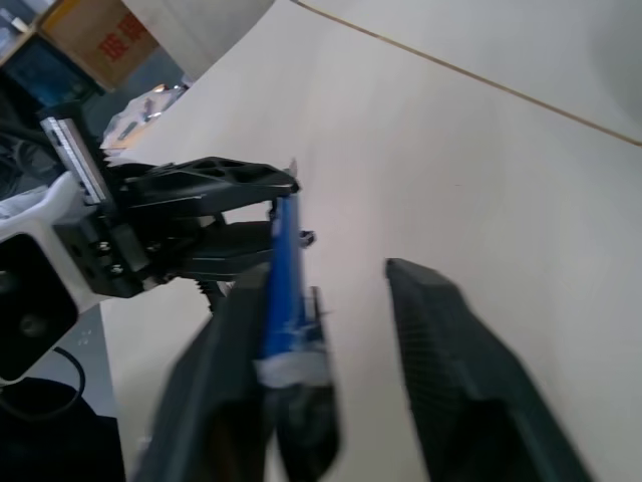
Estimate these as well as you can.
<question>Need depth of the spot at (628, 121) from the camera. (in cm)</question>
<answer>Roughly 23.0 centimetres.</answer>
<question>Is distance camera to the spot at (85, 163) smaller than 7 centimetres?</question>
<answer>no</answer>
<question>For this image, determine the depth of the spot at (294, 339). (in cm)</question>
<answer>It's roughly 7.3 centimetres from the lens.</answer>
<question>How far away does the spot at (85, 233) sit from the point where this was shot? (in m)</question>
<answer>Close to 0.145 metres.</answer>
